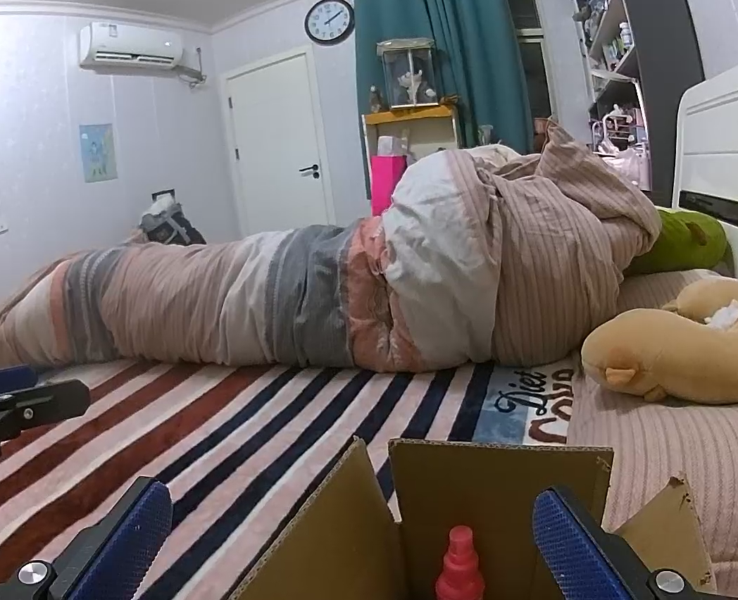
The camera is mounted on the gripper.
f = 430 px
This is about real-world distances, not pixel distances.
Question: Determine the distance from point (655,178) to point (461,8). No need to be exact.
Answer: Around 2.1 metres.

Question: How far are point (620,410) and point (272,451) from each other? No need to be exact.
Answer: It comes to 0.4 metres.

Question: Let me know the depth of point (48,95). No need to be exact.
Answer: 2.0 metres or so.

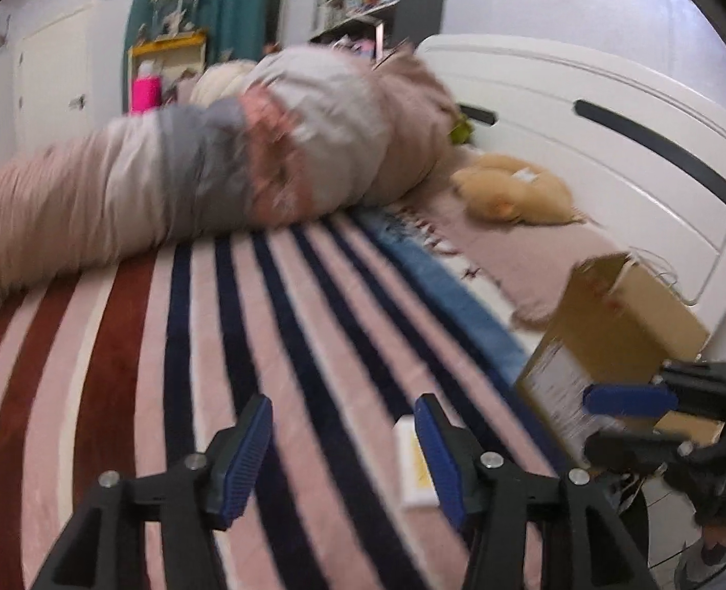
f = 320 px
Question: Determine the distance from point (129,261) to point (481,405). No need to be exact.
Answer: Around 0.6 metres.

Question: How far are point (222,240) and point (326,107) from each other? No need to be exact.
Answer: It comes to 0.3 metres.

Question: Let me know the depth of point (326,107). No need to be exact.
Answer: 0.5 metres or so.

